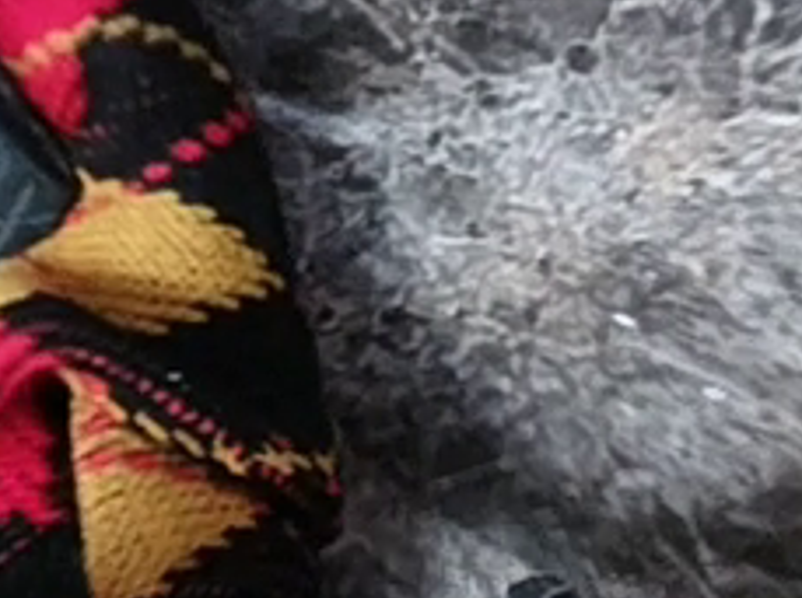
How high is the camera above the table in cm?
12.1 cm
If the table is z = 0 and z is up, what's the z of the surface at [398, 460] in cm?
0.0 cm
